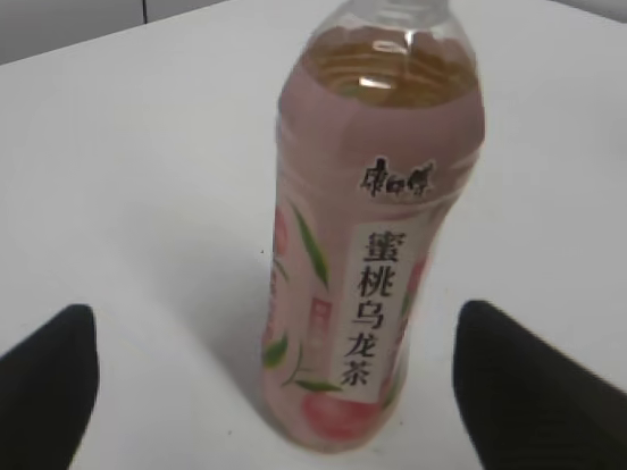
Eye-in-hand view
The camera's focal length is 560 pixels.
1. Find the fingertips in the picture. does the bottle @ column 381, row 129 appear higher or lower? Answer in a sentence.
The bottle @ column 381, row 129 is higher in the picture.
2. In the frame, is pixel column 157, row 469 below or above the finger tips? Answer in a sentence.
Pixel column 157, row 469 appears below the finger tips in the frame.
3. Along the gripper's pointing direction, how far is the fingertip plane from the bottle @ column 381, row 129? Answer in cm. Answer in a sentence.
The approach depth from the fingertips to the bottle @ column 381, row 129 is about 4.3 cm.
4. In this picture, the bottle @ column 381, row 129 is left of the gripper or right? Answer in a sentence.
The lateral correction needed for the bottle @ column 381, row 129 is to the right.
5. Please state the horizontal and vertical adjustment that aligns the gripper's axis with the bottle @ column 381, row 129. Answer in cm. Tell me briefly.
You'd move 2.8 cm to the right and 3.5 cm up.
